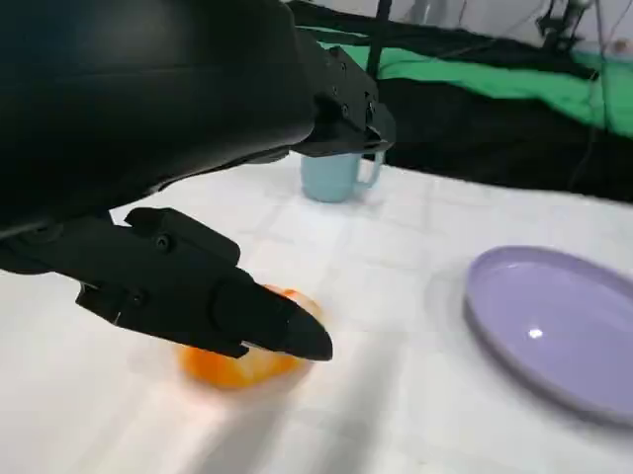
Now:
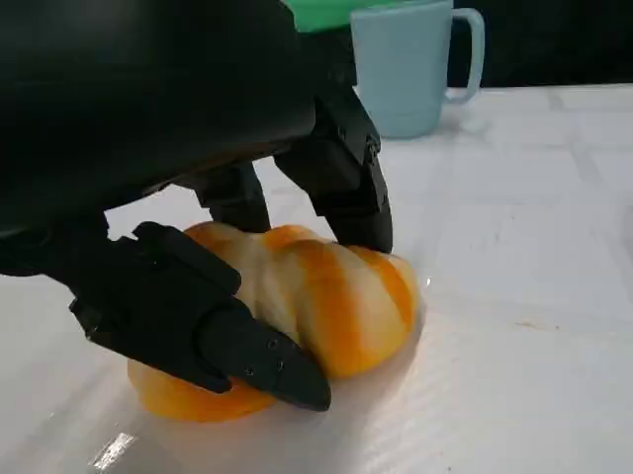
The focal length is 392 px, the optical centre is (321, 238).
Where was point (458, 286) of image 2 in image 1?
[341, 307]
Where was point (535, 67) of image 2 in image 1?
[427, 147]
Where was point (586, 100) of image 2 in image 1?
[442, 193]
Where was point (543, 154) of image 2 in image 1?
[405, 232]
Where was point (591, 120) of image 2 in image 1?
[439, 211]
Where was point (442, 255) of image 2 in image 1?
[336, 289]
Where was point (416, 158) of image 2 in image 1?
[332, 220]
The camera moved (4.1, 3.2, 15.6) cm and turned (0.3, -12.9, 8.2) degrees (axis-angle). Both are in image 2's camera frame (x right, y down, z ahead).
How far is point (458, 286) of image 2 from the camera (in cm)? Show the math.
Match in image 1: (341, 307)
Lens distortion: small
Without the rotation = (341, 307) rotated by (-0.3, 12.9, -8.2) degrees = (442, 302)
Parallax in x = 442 - 458 = -16 px
Pixels from centre = 442 - 321 = 121 px
Depth = (focal length * move right - pixels from centre * move ahead) / parallax = (392 * 4.1 - 121 * 15.6) / (-16) = (1607.2 - 1887.6) / (-16) = -280.4 / (-16) = 17.5 cm
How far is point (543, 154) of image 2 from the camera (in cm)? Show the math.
Match in image 1: (405, 232)
Lens distortion: small
Without the rotation = (405, 232) rotated by (-0.3, 12.9, -8.2) degrees = (502, 214)
Parallax in y = 214 - 154 = 60 px
Pixels from centre = 214 - 238 = -24 px
Depth = (focal length * move down - pixels from centre * move ahead) / parallax = (392 * 3.2 - (-24) * 15.6) / 60 = (1254.4 - (-374.4)) / 60 = 1628.8 / 60 = 27.1 cm
